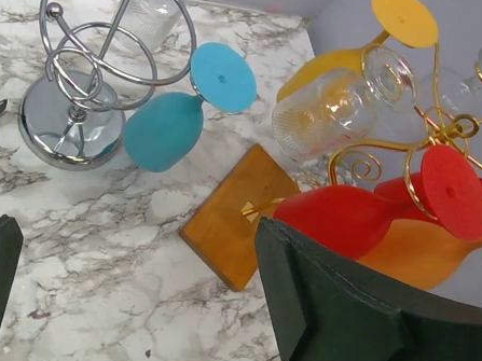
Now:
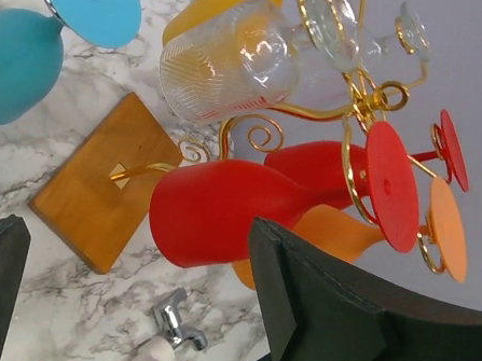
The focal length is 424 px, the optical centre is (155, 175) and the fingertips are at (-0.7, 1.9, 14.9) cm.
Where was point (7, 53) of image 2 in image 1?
[166, 122]
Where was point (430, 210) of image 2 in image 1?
out of view
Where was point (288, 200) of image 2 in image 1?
[376, 214]
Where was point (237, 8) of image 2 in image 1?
[323, 76]
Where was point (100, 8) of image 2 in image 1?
[228, 87]
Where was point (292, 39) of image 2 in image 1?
[365, 93]
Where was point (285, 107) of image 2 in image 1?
[375, 142]
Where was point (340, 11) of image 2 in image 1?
[397, 71]
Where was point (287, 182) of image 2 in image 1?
[376, 199]
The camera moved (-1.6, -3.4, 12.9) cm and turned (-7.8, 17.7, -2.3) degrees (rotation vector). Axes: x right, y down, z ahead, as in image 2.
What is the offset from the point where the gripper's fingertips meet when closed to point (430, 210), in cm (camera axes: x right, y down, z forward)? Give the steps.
In image 1: out of view, so can't triangulate
Depth by eye ≈ 28.3 cm
Right of the camera ≈ 18.6 cm
Down from the camera ≈ 2.4 cm
Offset = (right, down, depth) - fingertips = (18.6, 2.4, 28.3) - (-0.7, 1.9, 14.9) = (19.3, 0.5, 13.4) cm
If I closed now, would that point be between the fingertips? no
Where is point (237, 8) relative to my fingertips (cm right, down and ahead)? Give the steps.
In image 1: (323, 76)
Lens distortion: small
Corrected for the turn = (323, 76) rotated by (7.8, -17.7, 2.3) degrees = (192, 26)
Parallax in x = 192 - 237 = -45 px
Pixels from centre = 192 - 155 = 37 px
Depth = (focal length · move right - pixels from centre · move ahead) / parallax = (424 · (-1.6) - 37 · 12.9) / (-45) = (-678.4 - 477.3) / (-45) = -1155.7 / (-45) = 25.7 cm
Right of the camera = (x - centre x) · depth / focal length = (237 - 155) · 25.7 / 424 = 5.0 cm
Down from the camera = (y - centre y) · depth / focal length = (8 - 175) · 25.7 / 424 = -10.1 cm
Offset = (right, down, depth) - fingertips = (5.0, -10.1, 25.7) - (-0.7, 1.9, 14.9) = (5.7, -12.0, 10.8) cm
If I closed now, would that point be between the fingertips? no
